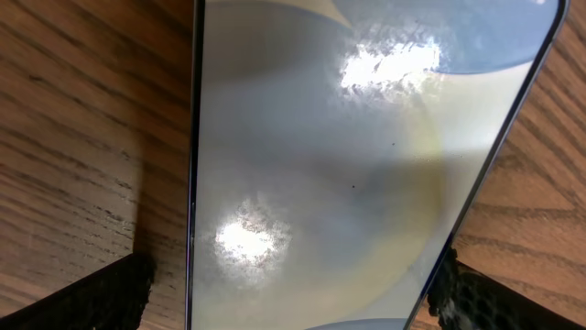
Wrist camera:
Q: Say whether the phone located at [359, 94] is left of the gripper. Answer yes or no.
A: no
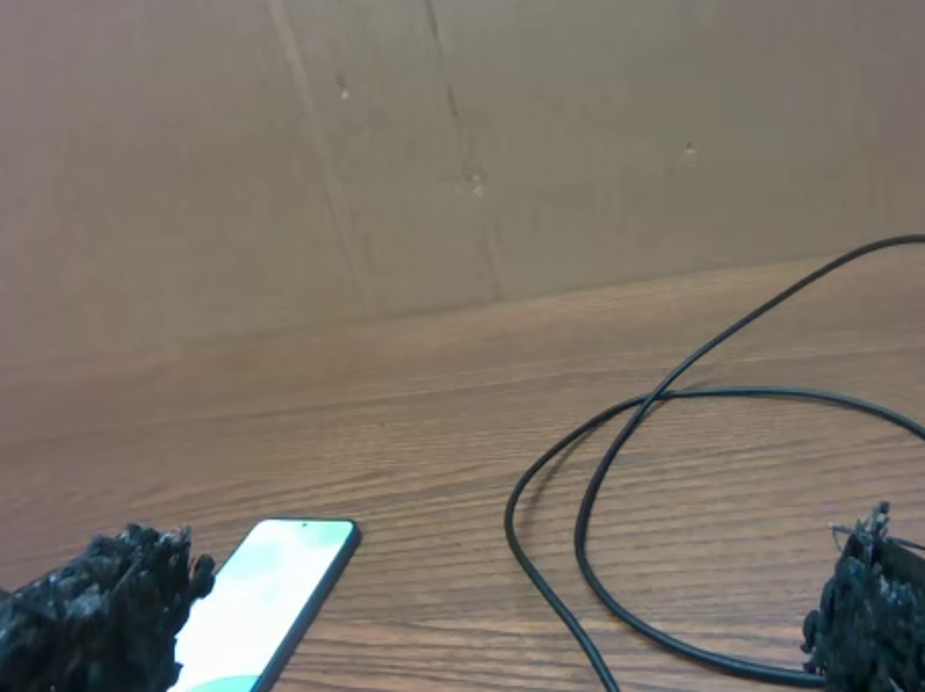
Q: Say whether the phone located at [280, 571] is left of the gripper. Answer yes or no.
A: yes
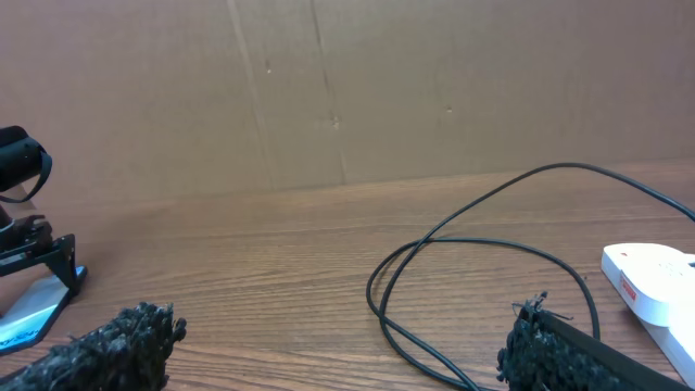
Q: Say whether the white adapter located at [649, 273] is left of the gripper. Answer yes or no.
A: no
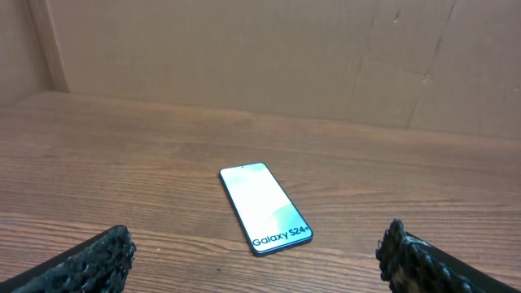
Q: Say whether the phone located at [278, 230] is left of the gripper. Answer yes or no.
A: no
